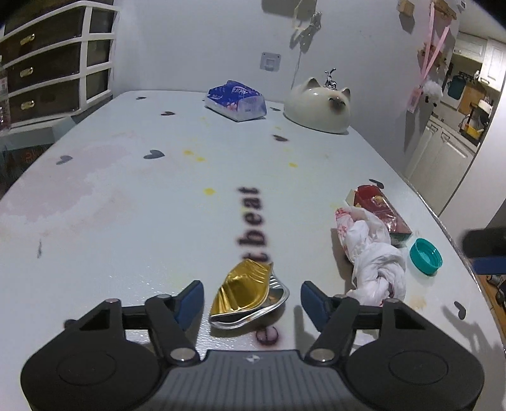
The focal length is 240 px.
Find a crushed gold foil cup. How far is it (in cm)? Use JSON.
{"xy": [243, 291], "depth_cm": 15.1}
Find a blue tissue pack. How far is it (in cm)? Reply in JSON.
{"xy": [234, 100], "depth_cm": 42.3}
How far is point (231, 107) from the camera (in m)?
0.432
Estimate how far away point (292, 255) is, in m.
0.216
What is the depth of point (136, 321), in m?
0.087
